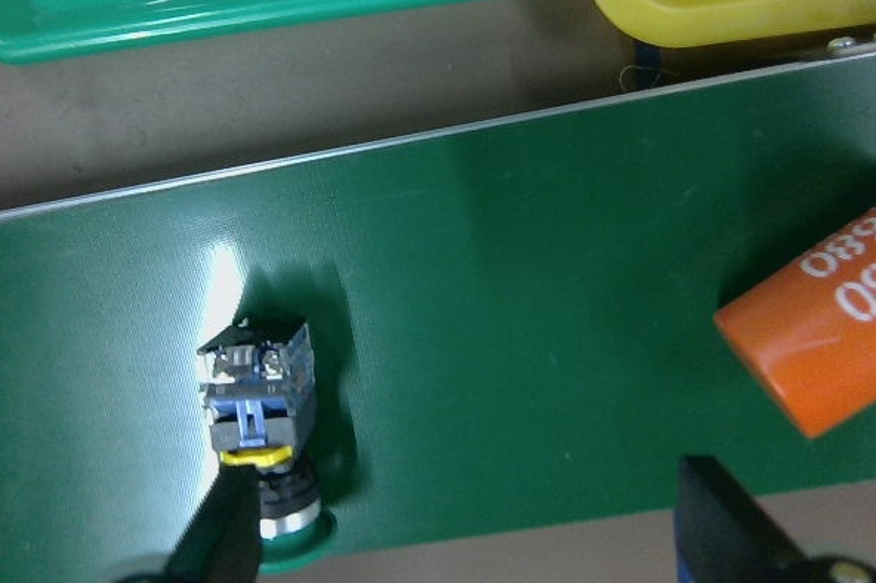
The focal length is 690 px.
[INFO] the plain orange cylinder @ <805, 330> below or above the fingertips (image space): above
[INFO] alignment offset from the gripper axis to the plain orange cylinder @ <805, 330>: right 0.102 m, up 0.023 m
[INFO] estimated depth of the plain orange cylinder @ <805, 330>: 0.199 m
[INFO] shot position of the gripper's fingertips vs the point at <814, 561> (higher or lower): higher
